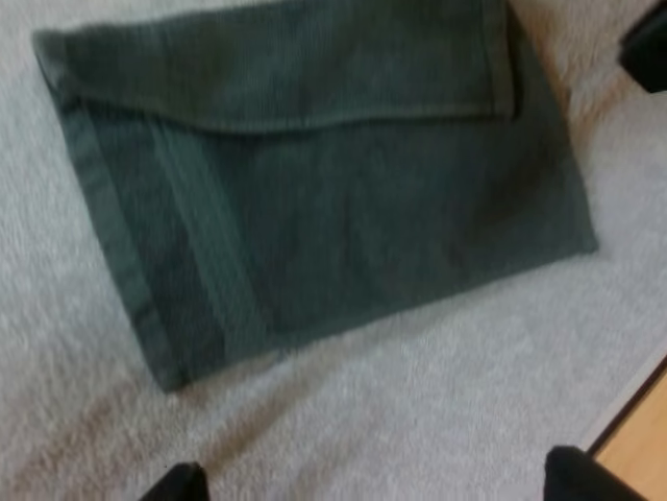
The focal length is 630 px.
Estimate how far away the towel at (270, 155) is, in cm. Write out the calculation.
Real span ≈ 27.8 cm
Endpoints: (89, 216), (539, 66)
Span in pixels = sqrt((539 - 89)^2 + (216 - 66)^2) = 474 px
Distance = focal length * real span / span in pixels = 630 * 27.8 / 474 = 36.9 cm
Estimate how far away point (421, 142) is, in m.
0.373
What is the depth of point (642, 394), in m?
0.374
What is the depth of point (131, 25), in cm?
35.6
